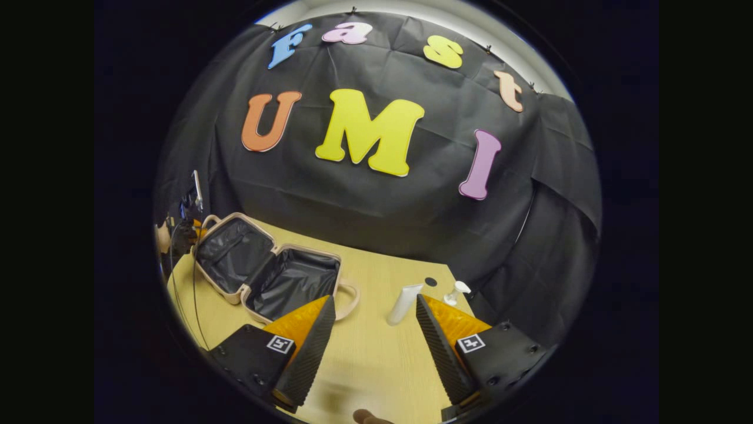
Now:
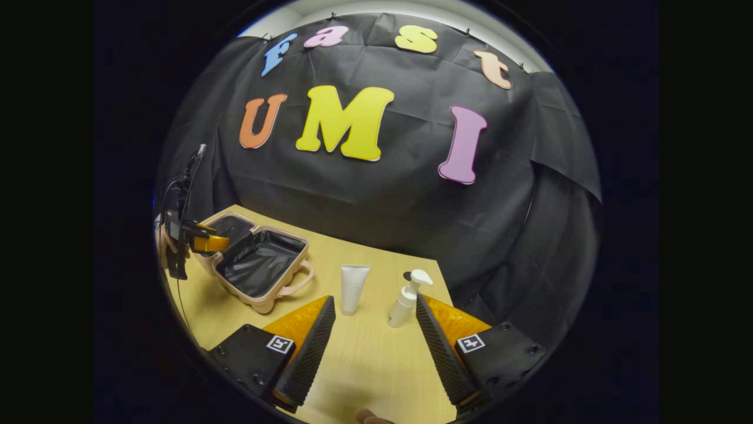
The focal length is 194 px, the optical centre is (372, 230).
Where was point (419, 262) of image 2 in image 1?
[434, 269]
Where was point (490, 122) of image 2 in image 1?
[503, 145]
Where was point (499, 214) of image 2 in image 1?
[502, 225]
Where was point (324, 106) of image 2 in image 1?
[350, 113]
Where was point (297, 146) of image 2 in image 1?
[317, 154]
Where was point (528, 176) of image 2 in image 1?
[527, 191]
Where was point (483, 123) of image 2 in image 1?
[498, 146]
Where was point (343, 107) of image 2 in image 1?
[372, 117]
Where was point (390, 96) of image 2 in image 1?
[421, 112]
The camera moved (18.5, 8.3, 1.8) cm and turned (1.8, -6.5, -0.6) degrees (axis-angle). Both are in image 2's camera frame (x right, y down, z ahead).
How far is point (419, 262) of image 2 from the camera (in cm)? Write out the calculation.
In image 1: (434, 269)
Lens distortion: too large to triangulate
Estimated depth: about 79.5 cm
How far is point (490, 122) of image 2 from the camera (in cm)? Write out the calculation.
In image 1: (503, 145)
Lens distortion: too large to triangulate
Estimated depth: about 57.3 cm
